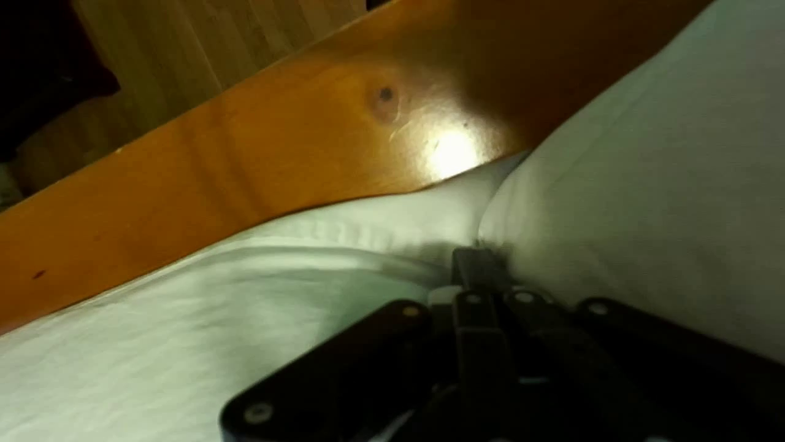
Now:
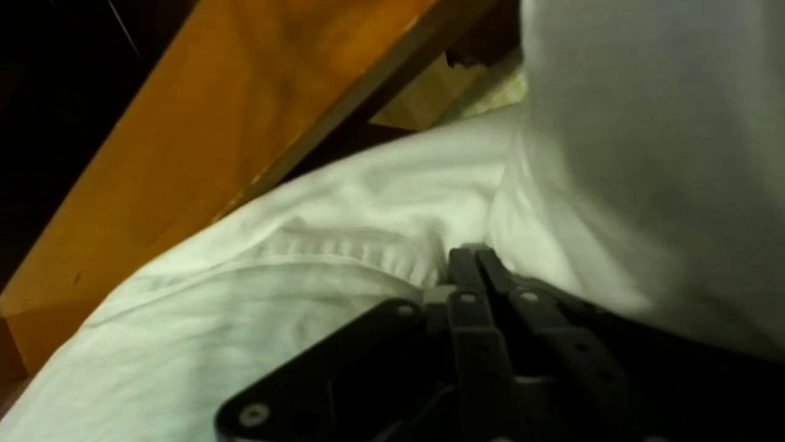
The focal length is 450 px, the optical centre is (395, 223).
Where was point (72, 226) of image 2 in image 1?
[33, 223]
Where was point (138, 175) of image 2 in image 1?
[134, 202]
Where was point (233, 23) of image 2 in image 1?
[272, 115]
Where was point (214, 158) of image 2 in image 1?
[228, 213]
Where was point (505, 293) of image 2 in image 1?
on the gripper
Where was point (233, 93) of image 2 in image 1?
[260, 170]
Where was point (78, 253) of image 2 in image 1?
[38, 249]
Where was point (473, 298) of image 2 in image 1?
on the gripper
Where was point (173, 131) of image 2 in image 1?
[185, 178]
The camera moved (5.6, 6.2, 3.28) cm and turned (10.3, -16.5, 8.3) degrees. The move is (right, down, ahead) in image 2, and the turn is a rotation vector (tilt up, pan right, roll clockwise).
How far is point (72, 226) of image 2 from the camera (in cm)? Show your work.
In image 1: (33, 223)
Lens distortion: small
Without the rotation = (33, 223) rotated by (-10.3, 16.5, -8.3) degrees = (213, 335)
Parallax in x = 213 - 72 = 141 px
Pixels from centre = 213 - 395 = -182 px
Depth = (focal length · move right - pixels from centre · move ahead) / parallax = (450 · 5.6 - (-182) · 3.28) / 141 = (2520 - (-596.96)) / 141 = 3116.96 / 141 = 22.1 cm
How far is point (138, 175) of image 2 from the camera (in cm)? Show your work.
In image 1: (134, 202)
Lens distortion: small
Without the rotation = (134, 202) rotated by (-10.3, 16.5, -8.3) degrees = (289, 307)
Parallax in x = 289 - 138 = 151 px
Pixels from centre = 289 - 395 = -106 px
Depth = (focal length · move right - pixels from centre · move ahead) / parallax = (450 · 5.6 - (-106) · 3.28) / 151 = (2520 - (-347.68)) / 151 = 2867.68 / 151 = 19.0 cm
